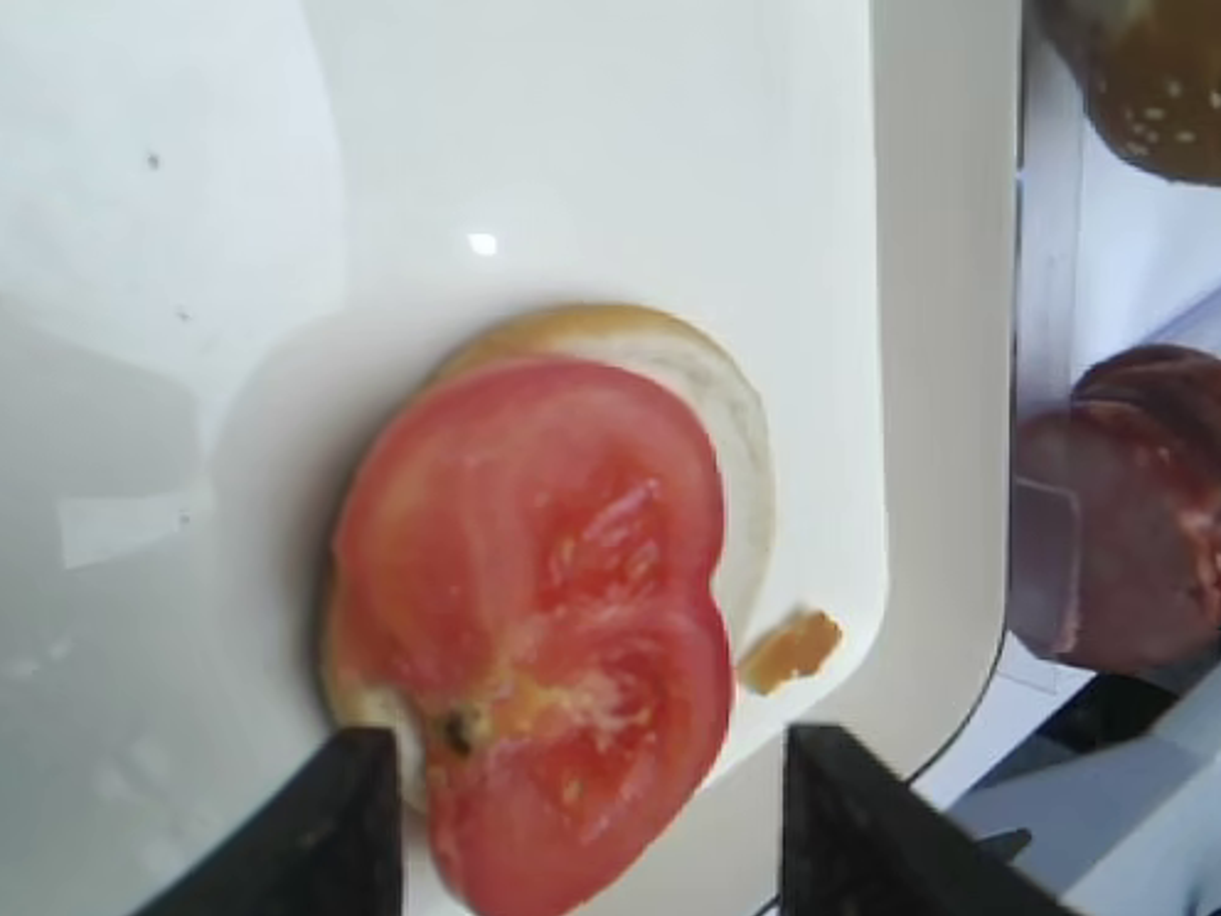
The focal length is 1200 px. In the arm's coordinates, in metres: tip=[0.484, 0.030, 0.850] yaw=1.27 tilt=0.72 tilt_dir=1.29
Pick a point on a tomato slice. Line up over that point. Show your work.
Tomato slice: at (535, 631)
Going straight down, the gripper lands at: (309, 631)
Gap right in the picture ≈ 0.023 m
Gap up in the picture ≈ 0.000 m
Picture right, in the arm's axes = (cos(yaw), sin(yaw)) = (cos(1.27), sin(1.27)) = (0.296, 0.955)
Picture up, in the arm's axes = (-sin(yaw), cos(yaw)) = (-0.955, 0.296)
Move = gap right · picture right + gap up · picture up = 0.023 · (0.296, 0.955) + 0.000 · (-0.955, 0.296) = (0.007, 0.022) m
Goal = tip + move = (0.484, 0.030) + (0.007, 0.022) = (0.491, 0.052) m
Length of the move = √(0.007² + 0.022²) = 0.023 m
Lined up before the move (within 0.02 m)? 0.023 ≥ 0.02, so no
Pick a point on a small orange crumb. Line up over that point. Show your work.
Small orange crumb: at (791, 648)
Going straight down, the gripper lands at: (309, 631)
Gap right in the picture ≈ 0.110 m
Gap up in the picture ≈ -0.040 m
Picture right, in the arm's axes = (cos(yaw), sin(yaw)) = (cos(1.27), sin(1.27)) = (0.296, 0.955)
Picture up, in the arm's axes = (-sin(yaw), cos(yaw)) = (-0.955, 0.296)
Move = gap right · picture right + gap up · picture up = 0.110 · (0.296, 0.955) + (-0.040) · (-0.955, 0.296) = (0.071, 0.093) m
Goal = tip + move = (0.484, 0.030) + (0.071, 0.093) = (0.555, 0.123) m
Length of the move = √(0.071² + 0.093²) = 0.117 m
Lined up before the move (within 0.02 m)? 0.117 ≥ 0.02, so no
